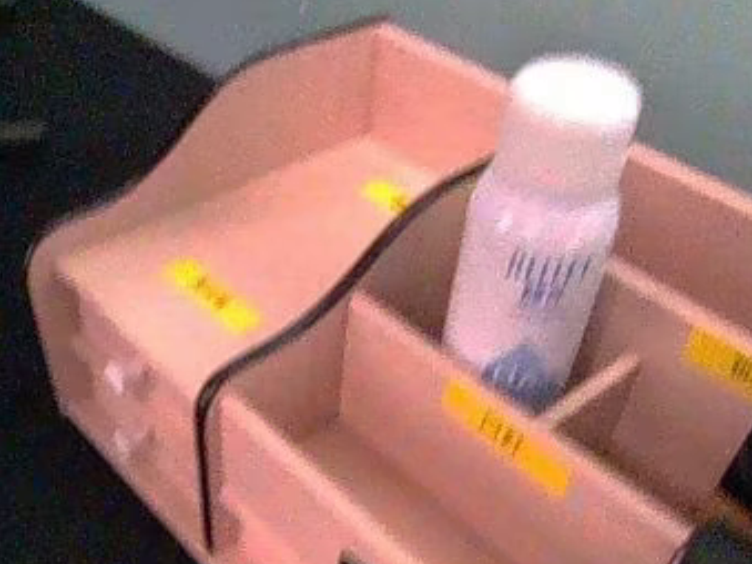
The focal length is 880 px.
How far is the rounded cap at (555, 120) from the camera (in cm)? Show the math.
Real size ≈ 3.3 cm
Edges: (508, 108), (630, 139)
Size in pixels = √((630 - 508)² + (139 - 108)²) = 126 px
Depth = focal length × real size / size in pixels = 880 × 3.3 / 126 = 23.0 cm
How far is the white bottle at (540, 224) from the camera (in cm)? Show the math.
Real size ≈ 9.9 cm
Edges: (491, 385), (591, 58)
Size in pixels = √((591 - 491)² + (385 - 58)²) = 342 px
Depth = focal length × real size / size in pixels = 880 × 9.9 / 342 = 25.5 cm
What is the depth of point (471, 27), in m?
0.465
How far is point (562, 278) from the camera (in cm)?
24.9
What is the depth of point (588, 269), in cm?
25.0
